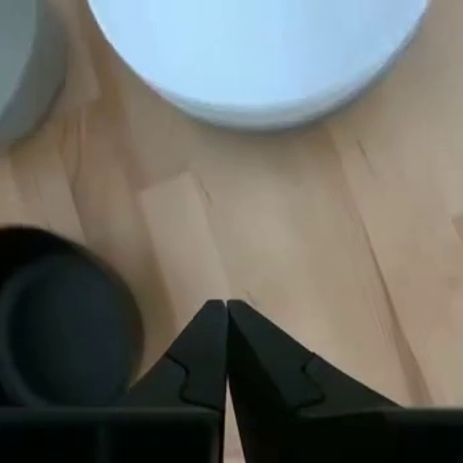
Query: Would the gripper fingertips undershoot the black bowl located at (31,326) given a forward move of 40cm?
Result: no
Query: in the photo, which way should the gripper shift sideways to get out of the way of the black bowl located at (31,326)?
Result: right
